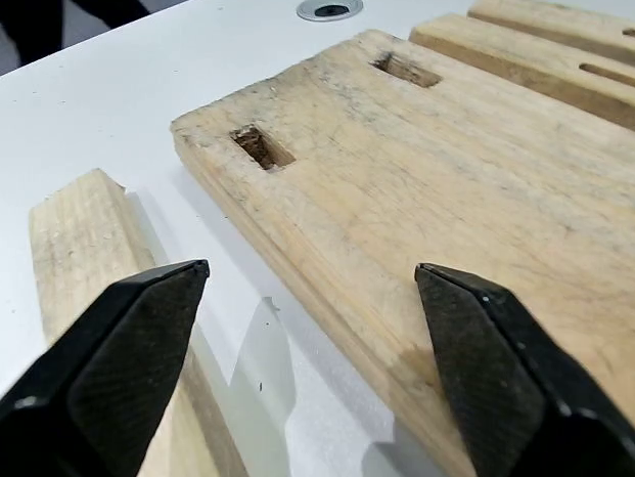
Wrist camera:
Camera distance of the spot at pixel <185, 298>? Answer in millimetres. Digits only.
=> 88
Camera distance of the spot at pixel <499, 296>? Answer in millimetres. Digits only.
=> 70
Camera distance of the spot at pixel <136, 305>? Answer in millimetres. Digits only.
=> 68
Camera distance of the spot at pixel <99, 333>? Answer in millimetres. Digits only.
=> 64
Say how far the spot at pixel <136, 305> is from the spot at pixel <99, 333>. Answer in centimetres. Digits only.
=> 0.8
